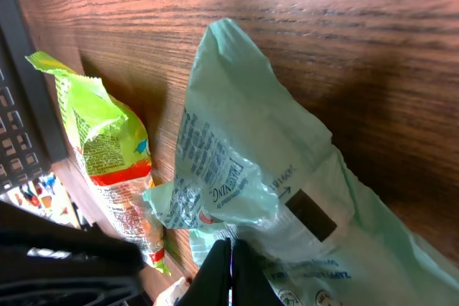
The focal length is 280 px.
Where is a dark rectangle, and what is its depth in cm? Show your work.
Pixel: (311, 214)
Edge pixels: (292, 197), (329, 234)
Apparent size = sqrt((329 - 292)**2 + (234 - 197)**2) = 52 px
True size ~ 1.2 cm
Depth = focal length * true size / apparent size = 280 * 1.2 / 52 = 6.5 cm
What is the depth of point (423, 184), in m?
0.070
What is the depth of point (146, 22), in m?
0.142
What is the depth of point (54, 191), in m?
1.906
